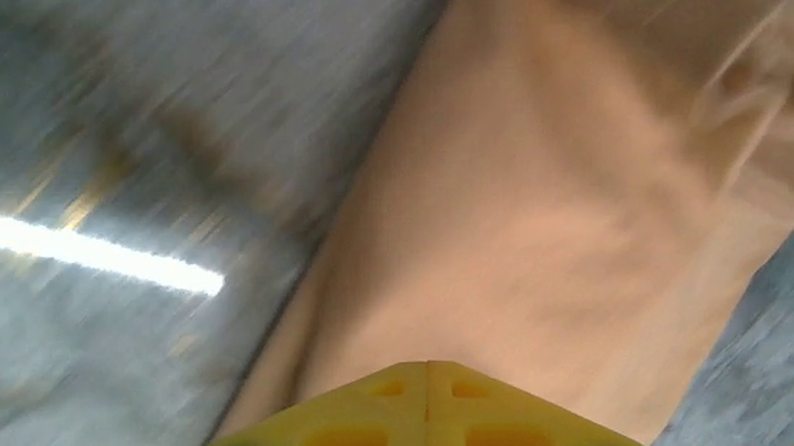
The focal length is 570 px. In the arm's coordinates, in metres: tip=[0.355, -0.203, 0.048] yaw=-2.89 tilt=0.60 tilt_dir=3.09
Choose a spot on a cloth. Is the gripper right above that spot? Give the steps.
Cloth: pixel (555, 197)
Going straight down, the gripper lands at: (358, 305)
Gap right in the image ≈ 0.047 m
Gap up in the image ≈ 0.009 m
Image right, in the arm's axes = (cos(yaw), sin(yaw)) = (cos(-2.89), sin(-2.89)) = (-0.969, -0.249)
Image up, in the arm's axes = (-sin(yaw), cos(yaw)) = (0.249, -0.969)
Move = gap right * image right + gap up * image up = 0.047 * (-0.969, -0.249) + 0.009 * (0.249, -0.969) = (-0.043, -0.020) m
New position = tip + move = (0.355, -0.203) + (-0.043, -0.020) = (0.312, -0.223) m
Distance to move = sqrt((-0.043)^2 + (-0.020)^2) = 0.047 m
Lined up (within 0.02 m)? 0.047 >= 0.02, so no
